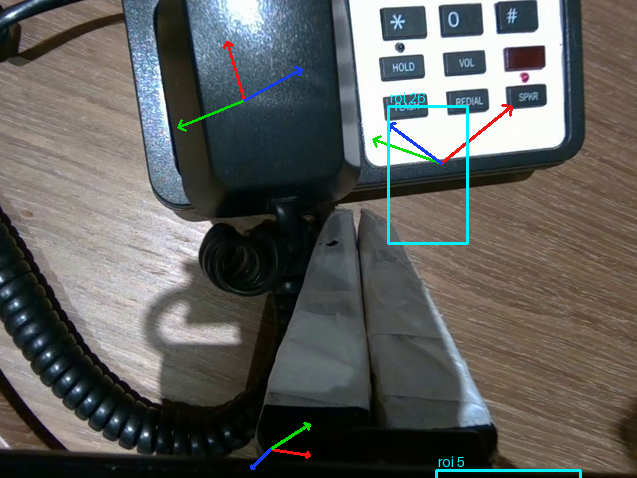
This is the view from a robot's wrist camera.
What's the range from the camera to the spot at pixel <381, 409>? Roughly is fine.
71 mm
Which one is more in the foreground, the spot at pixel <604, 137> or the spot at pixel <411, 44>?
the spot at pixel <411, 44>
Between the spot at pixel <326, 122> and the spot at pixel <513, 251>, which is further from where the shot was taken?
the spot at pixel <513, 251>
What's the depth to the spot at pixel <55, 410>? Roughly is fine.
154 mm
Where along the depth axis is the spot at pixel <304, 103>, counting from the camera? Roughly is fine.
98 mm
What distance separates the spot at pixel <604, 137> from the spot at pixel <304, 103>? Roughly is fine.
159 mm
